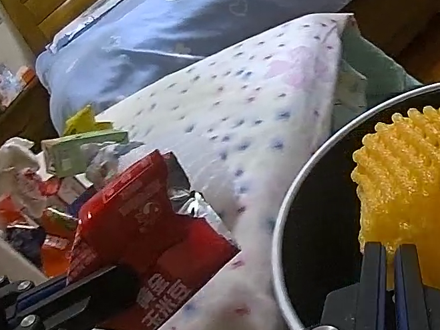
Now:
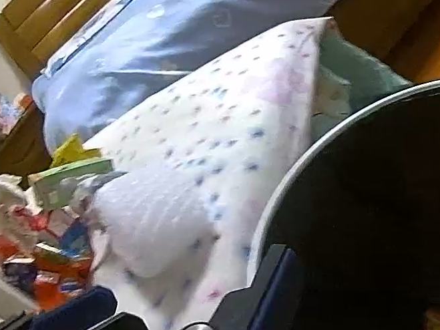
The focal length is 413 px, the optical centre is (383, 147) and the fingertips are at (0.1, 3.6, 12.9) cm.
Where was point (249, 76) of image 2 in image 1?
[274, 61]
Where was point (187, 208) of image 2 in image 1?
[213, 179]
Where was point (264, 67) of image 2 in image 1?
[289, 53]
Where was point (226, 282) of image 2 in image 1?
[250, 253]
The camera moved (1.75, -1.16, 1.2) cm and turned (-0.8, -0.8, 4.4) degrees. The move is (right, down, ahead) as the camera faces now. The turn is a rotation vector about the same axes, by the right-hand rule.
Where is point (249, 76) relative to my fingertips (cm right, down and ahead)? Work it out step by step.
In image 1: (274, 61)
Lens distortion: too large to triangulate
Depth by eye ~ 32.4 cm
Right of the camera ~ -11.0 cm
Down from the camera ~ -5.9 cm
From the fingertips = (right, down, depth) - fingertips = (-11.0, -5.9, 32.4) - (0.1, 3.6, 12.9) = (-11.1, -9.5, 19.5) cm
Is that point where the fingertips would close? no
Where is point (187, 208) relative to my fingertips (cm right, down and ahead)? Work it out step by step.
In image 1: (213, 179)
Lens distortion: too large to triangulate
Depth by eye ~ 21.8 cm
Right of the camera ~ -11.4 cm
Down from the camera ~ 3.5 cm
From the fingertips = (right, down, depth) - fingertips = (-11.4, 3.5, 21.8) - (0.1, 3.6, 12.9) = (-11.5, -0.1, 8.9) cm
Is that point where the fingertips would close? no
